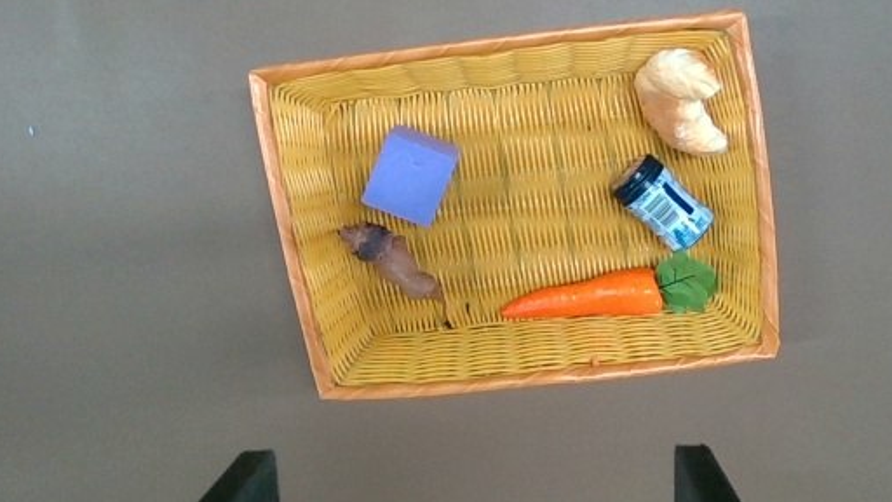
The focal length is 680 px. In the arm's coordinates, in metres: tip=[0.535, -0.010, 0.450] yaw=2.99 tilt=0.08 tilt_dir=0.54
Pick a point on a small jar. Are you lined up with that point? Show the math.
Small jar: at (648, 190)
Where the gripper would land: (534, 198)
Gap right in the image ~ 0.094 m
Gap up in the image ~ 0.012 m
Image right, in the arm's axes = (cos(yaw), sin(yaw)) = (cos(2.99), sin(2.99)) = (-0.989, 0.151)
Image up, in the arm's axes = (-sin(yaw), cos(yaw)) = (-0.151, -0.989)
Move = gap right * image right + gap up * image up = 0.094 * (-0.989, 0.151) + 0.012 * (-0.151, -0.989) = (-0.095, 0.002) m
Target = tip + move = (0.535, -0.010) + (-0.095, 0.002) = (0.440, -0.008) m
Distance to move = sqrt((-0.095)**2 + 0.002**2) = 0.095 m
Lined up (within 0.02 m)? 0.095 >= 0.02, so no
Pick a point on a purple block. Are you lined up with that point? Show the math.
Purple block: at (417, 164)
Where the gripper would land: (534, 198)
Gap right in the image ~ -0.091 m
Gap up in the image ~ 0.037 m
Image right, in the arm's axes = (cos(yaw), sin(yaw)) = (cos(2.99), sin(2.99)) = (-0.989, 0.151)
Image up, in the arm's axes = (-sin(yaw), cos(yaw)) = (-0.151, -0.989)
Move = gap right * image right + gap up * image up = -0.091 * (-0.989, 0.151) + 0.037 * (-0.151, -0.989) = (0.084, -0.050) m
Target = tip + move = (0.535, -0.010) + (0.084, -0.050) = (0.619, -0.060) m
Distance to move = sqrt(0.084**2 + (-0.050)**2) = 0.098 m
Lined up (within 0.02 m)? 0.098 >= 0.02, so no
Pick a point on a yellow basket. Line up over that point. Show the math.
Yellow basket: at (537, 108)
Where the gripper would land: (534, 198)
Gap right in the image ~ 0.002 m
Gap up in the image ~ 0.078 m
Image right, in the arm's axes = (cos(yaw), sin(yaw)) = (cos(2.99), sin(2.99)) = (-0.989, 0.151)
Image up, in the arm's axes = (-sin(yaw), cos(yaw)) = (-0.151, -0.989)
Move = gap right * image right + gap up * image up = 0.002 * (-0.989, 0.151) + 0.078 * (-0.151, -0.989) = (-0.014, -0.077) m
Target = tip + move = (0.535, -0.010) + (-0.014, -0.077) = (0.521, -0.087) m
Distance to move = sqrt((-0.014)**2 + (-0.077)**2) = 0.078 m
Lined up before moving (within 0.02 m)? 0.078 >= 0.02, so no
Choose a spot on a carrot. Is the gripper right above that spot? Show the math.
Carrot: at (621, 291)
Where the gripper would land: (534, 198)
Gap right in the image ~ 0.075 m
Gap up in the image ~ -0.078 m
Image right, in the arm's axes = (cos(yaw), sin(yaw)) = (cos(2.99), sin(2.99)) = (-0.989, 0.151)
Image up, in the arm's axes = (-sin(yaw), cos(yaw)) = (-0.151, -0.989)
Move = gap right * image right + gap up * image up = 0.075 * (-0.989, 0.151) + (-0.078) * (-0.151, -0.989) = (-0.062, 0.088) m
Target = tip + move = (0.535, -0.010) + (-0.062, 0.088) = (0.473, 0.078) m
Distance to move = sqrt((-0.062)**2 + 0.088**2) = 0.108 m
Lined up (within 0.02 m)? 0.108 >= 0.02, so no
